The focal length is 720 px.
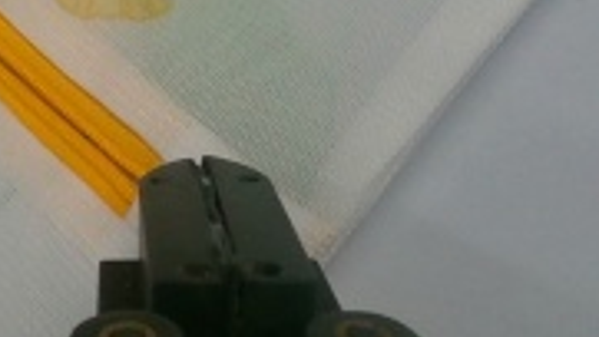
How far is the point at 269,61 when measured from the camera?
0.12m

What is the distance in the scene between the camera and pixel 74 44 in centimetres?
12.4

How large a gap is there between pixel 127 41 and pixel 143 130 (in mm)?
17

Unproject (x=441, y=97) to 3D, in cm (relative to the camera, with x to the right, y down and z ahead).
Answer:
(2.2, -1.1, 12.2)

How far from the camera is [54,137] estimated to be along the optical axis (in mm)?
118

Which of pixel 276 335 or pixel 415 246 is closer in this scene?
pixel 276 335

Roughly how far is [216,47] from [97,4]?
0.93 inches

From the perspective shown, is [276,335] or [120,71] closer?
[276,335]

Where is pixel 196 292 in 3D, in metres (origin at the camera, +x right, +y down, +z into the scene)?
(-0.010, 0.013, 0.072)

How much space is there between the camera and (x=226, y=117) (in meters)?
0.12

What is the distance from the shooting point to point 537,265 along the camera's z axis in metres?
0.12

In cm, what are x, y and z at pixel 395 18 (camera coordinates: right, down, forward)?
(1.5, -2.5, 12.6)

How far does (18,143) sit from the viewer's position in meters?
0.12

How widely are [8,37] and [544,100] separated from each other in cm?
9.0

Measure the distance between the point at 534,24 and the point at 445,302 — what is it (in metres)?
0.05

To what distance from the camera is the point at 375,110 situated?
121 millimetres

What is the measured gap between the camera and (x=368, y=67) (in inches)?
4.86

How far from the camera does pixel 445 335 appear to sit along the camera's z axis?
0.11m
